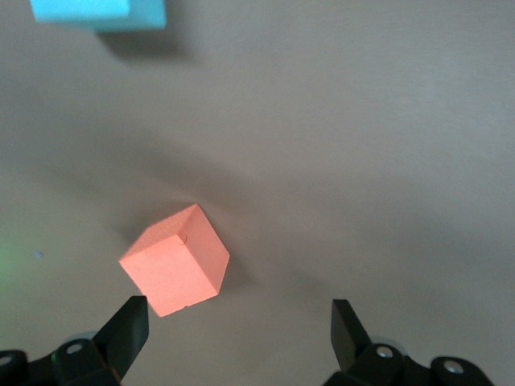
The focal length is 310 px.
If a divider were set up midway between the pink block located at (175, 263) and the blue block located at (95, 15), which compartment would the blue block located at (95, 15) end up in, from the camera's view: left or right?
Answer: Left
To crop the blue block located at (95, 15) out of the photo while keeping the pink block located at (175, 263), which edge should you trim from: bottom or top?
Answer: Top
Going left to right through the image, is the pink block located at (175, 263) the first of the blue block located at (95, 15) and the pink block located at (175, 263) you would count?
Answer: No
